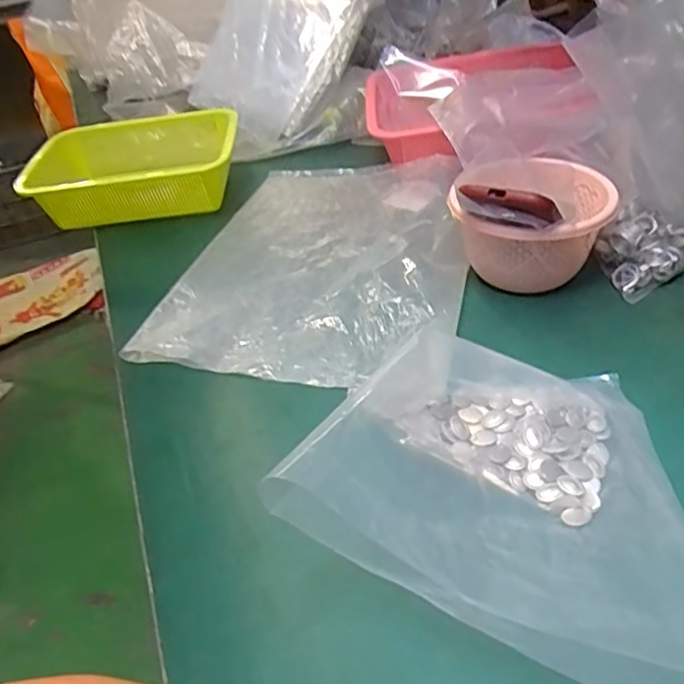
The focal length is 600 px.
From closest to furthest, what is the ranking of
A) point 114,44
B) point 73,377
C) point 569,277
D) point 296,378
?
1. point 296,378
2. point 569,277
3. point 114,44
4. point 73,377

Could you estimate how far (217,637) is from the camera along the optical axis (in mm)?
363

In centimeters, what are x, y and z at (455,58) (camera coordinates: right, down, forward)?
(16.9, -42.3, 90.2)

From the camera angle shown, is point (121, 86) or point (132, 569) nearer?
point (121, 86)

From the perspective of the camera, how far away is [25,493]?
1.388 meters

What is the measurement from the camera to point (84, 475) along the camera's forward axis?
1413mm

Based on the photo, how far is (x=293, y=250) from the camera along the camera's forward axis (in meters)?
0.685

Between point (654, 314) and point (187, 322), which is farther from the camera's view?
point (187, 322)

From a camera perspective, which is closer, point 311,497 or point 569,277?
point 311,497

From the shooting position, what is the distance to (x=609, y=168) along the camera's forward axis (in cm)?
56.1

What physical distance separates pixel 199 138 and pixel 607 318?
2.109 ft

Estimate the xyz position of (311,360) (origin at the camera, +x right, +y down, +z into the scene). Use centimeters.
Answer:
(-2.8, 1.6, 54.5)

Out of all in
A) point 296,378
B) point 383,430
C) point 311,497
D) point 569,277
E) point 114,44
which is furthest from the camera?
point 114,44

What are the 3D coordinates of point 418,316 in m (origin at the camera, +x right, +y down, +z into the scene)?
(0.070, -0.023, 0.553)

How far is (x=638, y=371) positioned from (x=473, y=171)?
0.252 metres

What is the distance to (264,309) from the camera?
1.998ft

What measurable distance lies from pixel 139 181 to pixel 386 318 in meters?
0.392

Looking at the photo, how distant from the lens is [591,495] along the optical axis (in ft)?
1.314

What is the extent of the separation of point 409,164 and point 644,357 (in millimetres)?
378

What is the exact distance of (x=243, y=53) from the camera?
87.8 cm

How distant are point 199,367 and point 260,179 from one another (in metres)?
0.370

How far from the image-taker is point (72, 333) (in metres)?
1.831

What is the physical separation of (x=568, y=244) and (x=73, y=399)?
150.4 centimetres
